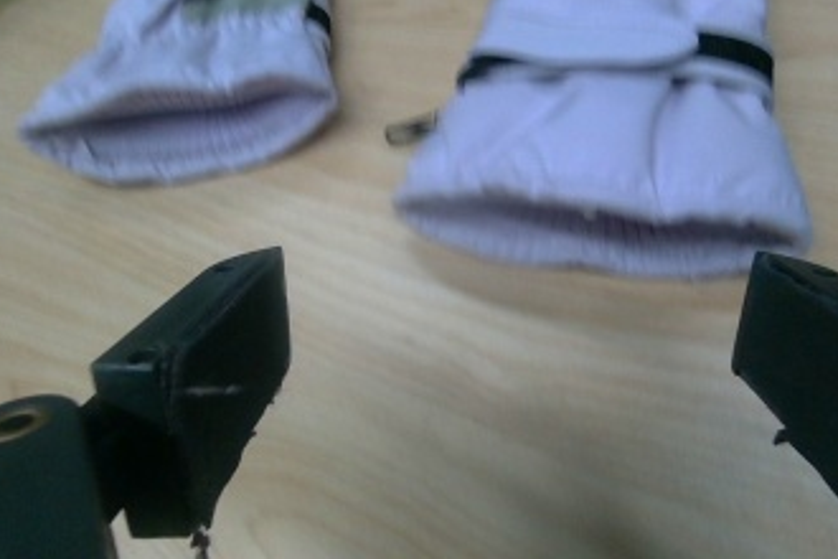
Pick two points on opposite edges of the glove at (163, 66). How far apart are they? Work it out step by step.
Real size ≈ 10.4 cm
Edges: (72, 66), (328, 66)
Size in the image = 328 - 72 = 256 px
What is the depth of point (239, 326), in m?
0.077
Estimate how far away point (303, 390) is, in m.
0.161
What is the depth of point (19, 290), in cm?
19.9
